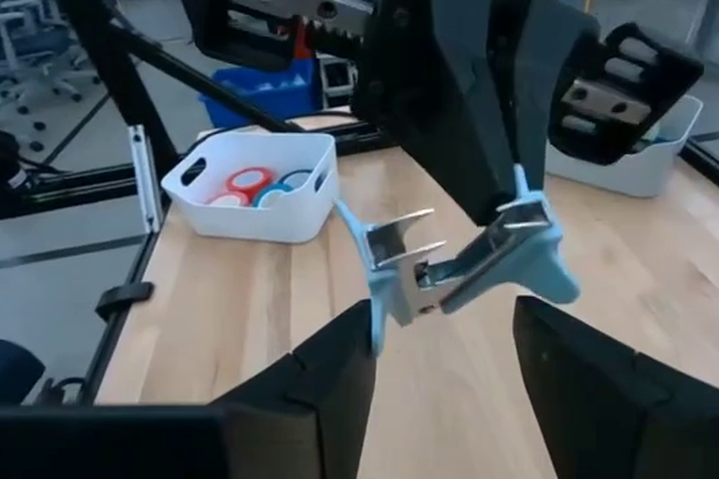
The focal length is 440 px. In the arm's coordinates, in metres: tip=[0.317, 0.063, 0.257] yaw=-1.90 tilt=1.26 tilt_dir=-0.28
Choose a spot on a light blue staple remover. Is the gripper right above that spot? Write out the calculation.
Light blue staple remover: pixel (511, 256)
Going straight down, the gripper lands at: (444, 315)
Gap right in the picture ~ 0.018 m
Gap up in the picture ~ 0.008 m
Picture right, in the arm's axes = (cos(yaw), sin(yaw)) = (cos(-1.90), sin(-1.90)) = (-0.323, -0.946)
Picture up, in the arm's axes = (-sin(yaw), cos(yaw)) = (0.946, -0.323)
Move = gap right * picture right + gap up * picture up = 0.018 * (-0.323, -0.946) + 0.008 * (0.946, -0.323) = (0.002, -0.020) m
Target = tip + move = (0.317, 0.063) + (0.002, -0.020) = (0.319, 0.043) m
Distance to move = sqrt(0.002**2 + (-0.020)**2) = 0.02010 m
Lined up (within 0.02 m)? 0.02010 >= 0.02, so no
